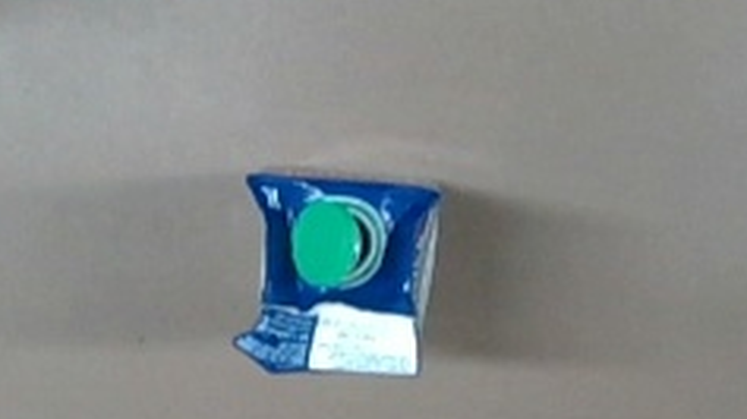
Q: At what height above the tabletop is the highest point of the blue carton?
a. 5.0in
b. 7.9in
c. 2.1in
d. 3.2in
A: b
